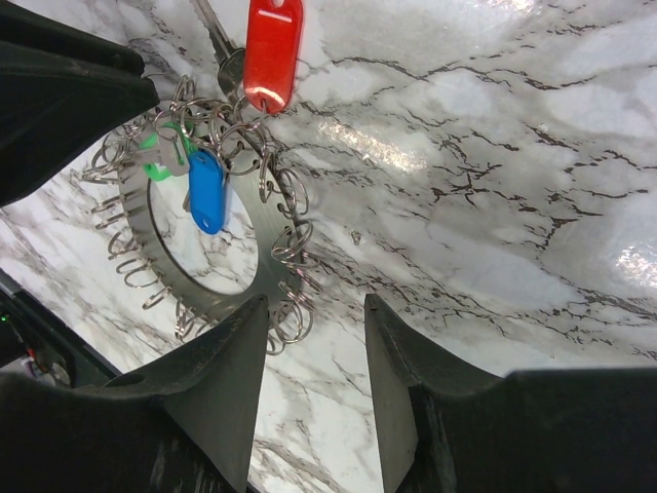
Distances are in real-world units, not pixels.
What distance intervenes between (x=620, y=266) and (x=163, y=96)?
21.0 centimetres

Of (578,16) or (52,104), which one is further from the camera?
(52,104)

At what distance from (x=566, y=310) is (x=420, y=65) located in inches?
3.97

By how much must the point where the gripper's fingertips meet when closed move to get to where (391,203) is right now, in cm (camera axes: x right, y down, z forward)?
(3.0, -3.8, 1.4)

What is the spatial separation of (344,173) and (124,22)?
0.137m

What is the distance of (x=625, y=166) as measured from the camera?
0.118 metres

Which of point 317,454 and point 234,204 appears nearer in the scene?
point 234,204

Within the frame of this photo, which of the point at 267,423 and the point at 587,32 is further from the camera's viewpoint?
the point at 267,423

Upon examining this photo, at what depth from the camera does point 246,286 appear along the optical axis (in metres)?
0.232

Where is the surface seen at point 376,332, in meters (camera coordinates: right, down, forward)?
(0.012, 0.023, 0.111)

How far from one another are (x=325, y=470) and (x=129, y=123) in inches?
9.89

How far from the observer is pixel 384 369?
96 millimetres

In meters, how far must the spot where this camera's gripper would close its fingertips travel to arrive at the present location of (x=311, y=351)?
0.087

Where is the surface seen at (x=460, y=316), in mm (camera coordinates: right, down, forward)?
(54, 28, 168)

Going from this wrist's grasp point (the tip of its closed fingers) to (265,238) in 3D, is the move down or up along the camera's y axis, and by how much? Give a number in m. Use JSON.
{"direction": "up", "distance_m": 0.025}

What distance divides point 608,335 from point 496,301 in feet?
0.126

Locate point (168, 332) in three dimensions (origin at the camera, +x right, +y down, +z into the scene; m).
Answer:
(-0.123, 0.063, 0.305)

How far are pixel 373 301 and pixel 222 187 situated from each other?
0.351ft

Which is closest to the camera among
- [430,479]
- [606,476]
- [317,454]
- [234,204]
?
[606,476]

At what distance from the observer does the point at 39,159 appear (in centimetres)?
16.3

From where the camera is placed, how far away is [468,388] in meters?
0.064

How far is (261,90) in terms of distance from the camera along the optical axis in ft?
0.543

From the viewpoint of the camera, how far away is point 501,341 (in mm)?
163

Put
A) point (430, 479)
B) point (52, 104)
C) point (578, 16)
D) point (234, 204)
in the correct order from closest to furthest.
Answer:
point (430, 479), point (578, 16), point (52, 104), point (234, 204)

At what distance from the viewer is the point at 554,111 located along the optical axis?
0.121m

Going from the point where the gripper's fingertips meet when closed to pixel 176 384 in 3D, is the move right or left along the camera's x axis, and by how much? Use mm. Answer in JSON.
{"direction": "left", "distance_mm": 21}

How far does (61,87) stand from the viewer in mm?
148
